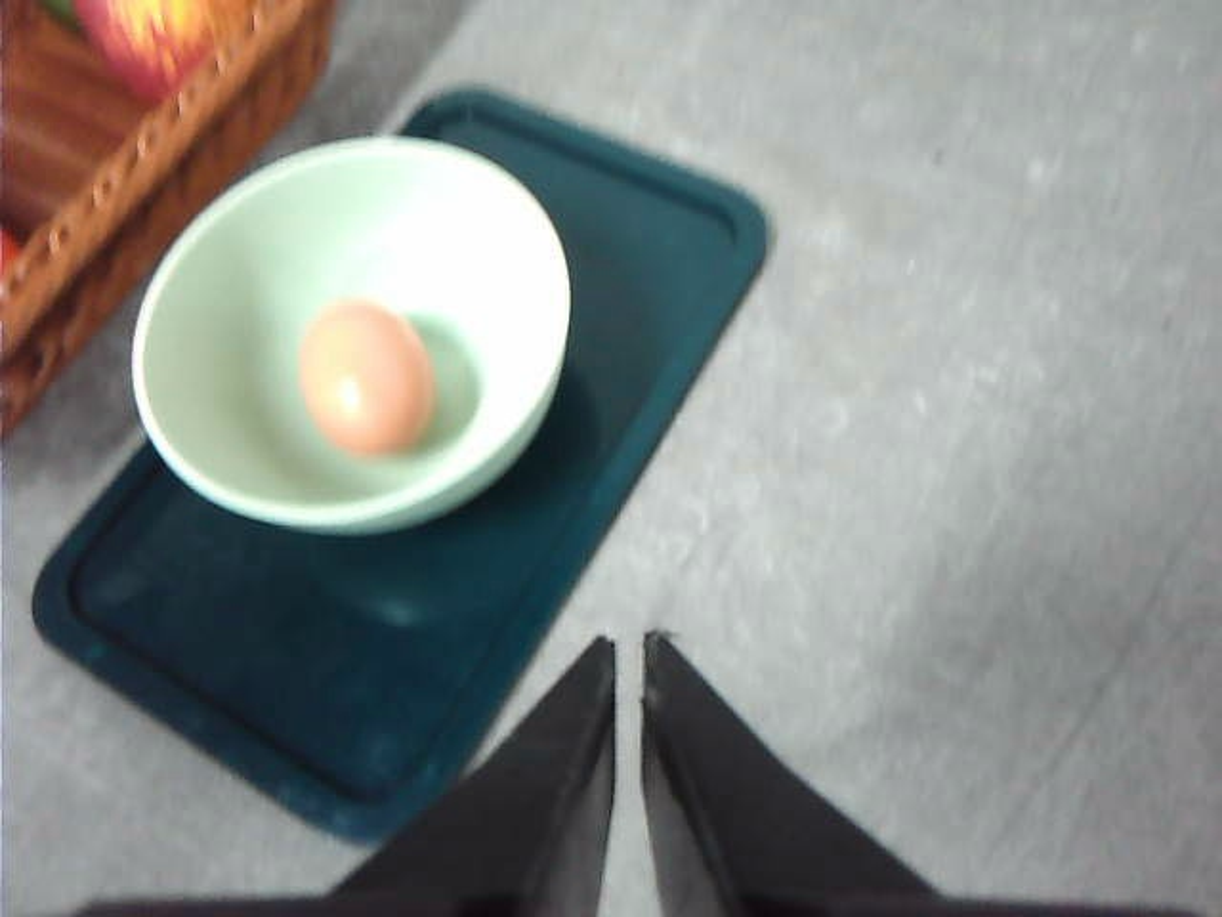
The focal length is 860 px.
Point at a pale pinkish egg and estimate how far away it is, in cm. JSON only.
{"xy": [367, 371], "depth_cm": 27.1}
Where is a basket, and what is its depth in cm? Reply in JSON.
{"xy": [107, 176], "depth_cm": 28.2}
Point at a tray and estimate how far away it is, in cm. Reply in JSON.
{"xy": [340, 669], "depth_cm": 27.9}
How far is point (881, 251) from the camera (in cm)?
33.5
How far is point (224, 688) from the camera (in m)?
0.279
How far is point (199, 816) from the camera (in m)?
0.267
